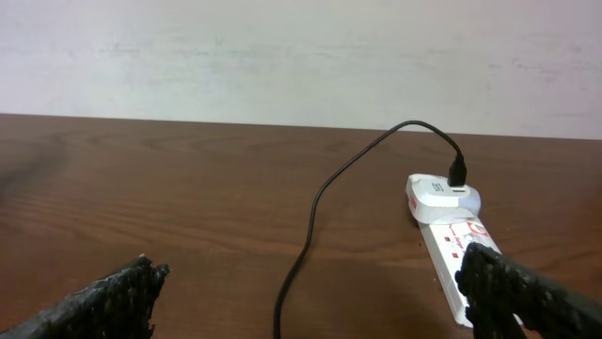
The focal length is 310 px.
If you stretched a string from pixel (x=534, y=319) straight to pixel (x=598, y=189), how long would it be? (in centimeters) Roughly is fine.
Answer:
Estimated: 54 centimeters.
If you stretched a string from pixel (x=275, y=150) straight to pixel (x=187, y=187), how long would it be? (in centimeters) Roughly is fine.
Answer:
Estimated: 17 centimeters.
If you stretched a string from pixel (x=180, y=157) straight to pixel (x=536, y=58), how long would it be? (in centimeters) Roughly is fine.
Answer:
Estimated: 64 centimeters.
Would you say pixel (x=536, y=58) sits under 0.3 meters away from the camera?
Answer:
No.
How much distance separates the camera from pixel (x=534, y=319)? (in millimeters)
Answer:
Roughly 65 millimeters.
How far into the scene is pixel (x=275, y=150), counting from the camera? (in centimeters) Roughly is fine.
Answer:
That's 54 centimeters.
